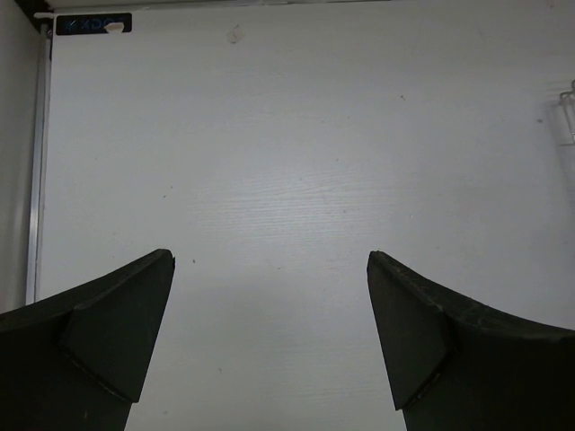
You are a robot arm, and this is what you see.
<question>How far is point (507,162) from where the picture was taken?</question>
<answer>Somewhere near 49.8 cm.</answer>
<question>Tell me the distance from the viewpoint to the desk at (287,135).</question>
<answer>The camera is 49.3 cm from the desk at (287,135).</answer>
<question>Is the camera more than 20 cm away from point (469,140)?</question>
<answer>yes</answer>
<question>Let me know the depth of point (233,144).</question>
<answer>About 48.7 cm from the camera.</answer>
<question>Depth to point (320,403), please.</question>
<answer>It's roughly 42.4 cm from the lens.</answer>
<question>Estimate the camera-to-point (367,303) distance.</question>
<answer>It's about 45.0 cm away.</answer>
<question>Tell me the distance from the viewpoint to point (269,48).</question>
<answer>I'd estimate 51.9 cm.</answer>
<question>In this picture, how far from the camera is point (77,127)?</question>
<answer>Maybe 48.4 cm.</answer>
